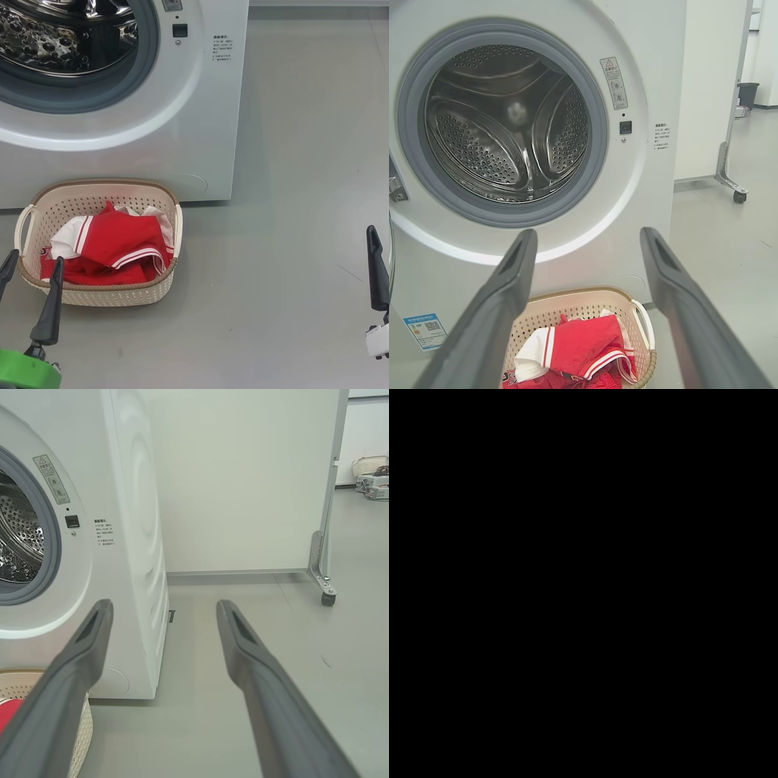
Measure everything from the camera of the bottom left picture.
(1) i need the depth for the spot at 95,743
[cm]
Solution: 56.1 cm
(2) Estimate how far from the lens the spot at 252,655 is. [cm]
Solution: 9.0 cm
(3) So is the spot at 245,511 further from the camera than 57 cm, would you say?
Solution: Yes
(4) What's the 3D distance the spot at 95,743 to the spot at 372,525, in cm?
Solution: 222.6 cm
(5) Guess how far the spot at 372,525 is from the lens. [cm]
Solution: 205.6 cm
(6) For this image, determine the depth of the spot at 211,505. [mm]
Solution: 1092 mm
